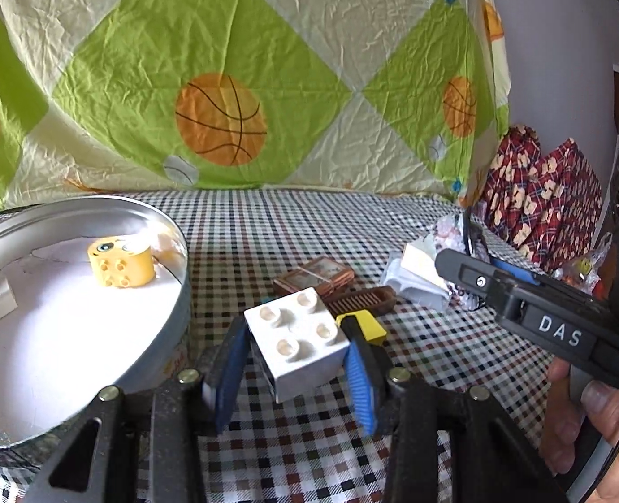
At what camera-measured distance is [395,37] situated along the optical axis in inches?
16.06

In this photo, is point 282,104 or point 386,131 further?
point 386,131

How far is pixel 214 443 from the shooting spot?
0.386 ft

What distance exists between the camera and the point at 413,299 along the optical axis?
26.7 cm

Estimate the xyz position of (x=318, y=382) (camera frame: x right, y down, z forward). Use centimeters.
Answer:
(0.4, 5.6, 10.7)

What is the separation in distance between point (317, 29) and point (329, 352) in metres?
0.497

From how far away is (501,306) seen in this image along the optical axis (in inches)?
3.81

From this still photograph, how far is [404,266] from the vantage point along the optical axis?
27.7 centimetres

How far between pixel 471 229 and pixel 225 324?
194 millimetres

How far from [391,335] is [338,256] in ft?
0.432

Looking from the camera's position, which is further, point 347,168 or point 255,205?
point 347,168

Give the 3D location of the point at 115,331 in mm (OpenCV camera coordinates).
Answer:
(-143, 60, 160)

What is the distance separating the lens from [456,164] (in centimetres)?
60.7

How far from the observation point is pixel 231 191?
1.568 feet

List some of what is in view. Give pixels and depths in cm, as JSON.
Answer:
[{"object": "yellow block", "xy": [121, 265], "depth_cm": 18.9}, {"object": "white toy brick", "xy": [300, 342], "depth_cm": 9.6}, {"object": "round tin", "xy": [78, 351], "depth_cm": 13.3}, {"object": "checked cloth", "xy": [436, 374], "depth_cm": 18.5}]

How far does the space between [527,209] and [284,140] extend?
78.8 cm

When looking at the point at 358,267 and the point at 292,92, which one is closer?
the point at 358,267

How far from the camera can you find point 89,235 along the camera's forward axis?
229 millimetres
